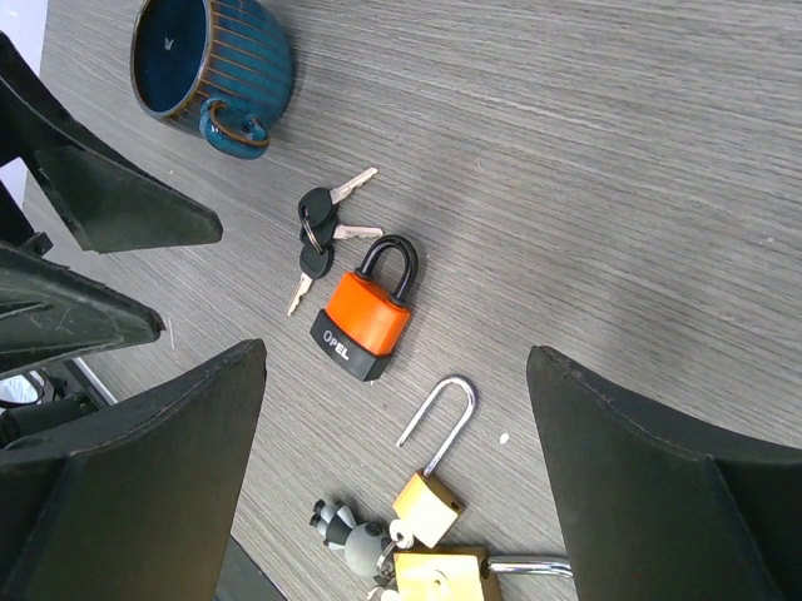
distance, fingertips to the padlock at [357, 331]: 102 mm.
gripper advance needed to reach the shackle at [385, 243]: 102 mm.
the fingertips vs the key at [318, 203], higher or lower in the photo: Lower.
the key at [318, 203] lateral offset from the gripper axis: Left by 45 mm.
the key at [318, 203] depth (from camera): 277 mm.
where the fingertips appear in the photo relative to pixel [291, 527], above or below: Above.
